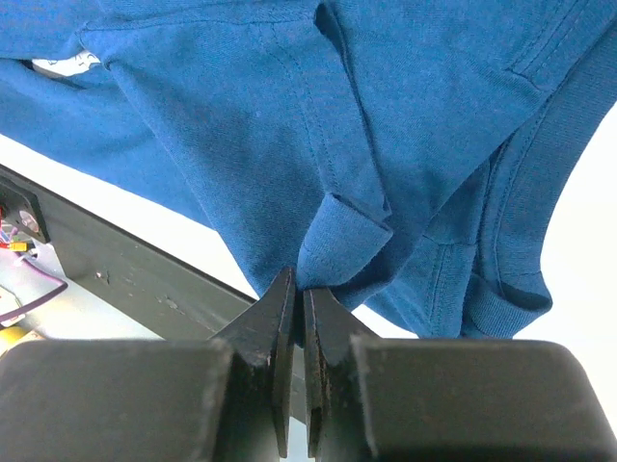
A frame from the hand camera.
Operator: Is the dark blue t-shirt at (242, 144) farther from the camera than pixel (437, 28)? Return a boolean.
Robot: true
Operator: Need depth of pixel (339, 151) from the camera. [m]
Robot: 0.172 m
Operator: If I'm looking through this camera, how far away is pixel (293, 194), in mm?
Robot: 181 mm
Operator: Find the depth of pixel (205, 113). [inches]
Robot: 7.3 in
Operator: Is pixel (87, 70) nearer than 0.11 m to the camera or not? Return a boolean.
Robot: false
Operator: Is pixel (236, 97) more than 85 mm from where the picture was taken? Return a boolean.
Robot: true
